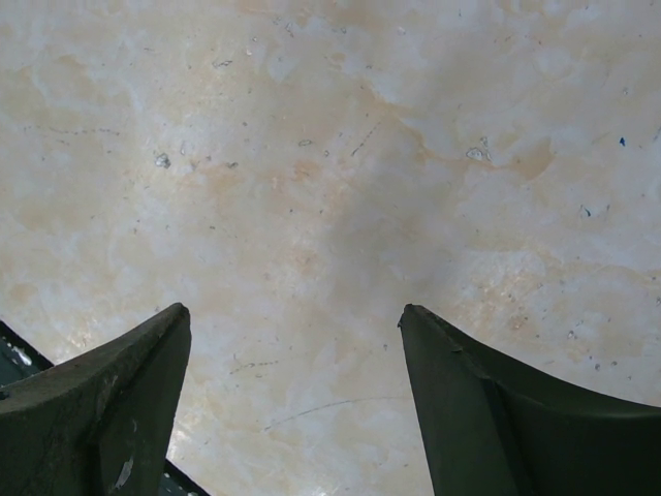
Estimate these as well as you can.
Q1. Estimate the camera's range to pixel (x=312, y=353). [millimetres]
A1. Its depth is about 256 mm.

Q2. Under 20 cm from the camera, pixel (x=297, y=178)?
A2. no

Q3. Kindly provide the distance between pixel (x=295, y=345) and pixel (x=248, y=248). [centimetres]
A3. Looks like 6.2 cm.

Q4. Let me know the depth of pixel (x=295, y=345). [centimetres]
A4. Maybe 25.7 cm.

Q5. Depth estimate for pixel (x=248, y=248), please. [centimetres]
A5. Estimated at 25.3 cm.

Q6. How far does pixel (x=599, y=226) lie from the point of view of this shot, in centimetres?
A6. About 21.6 cm.

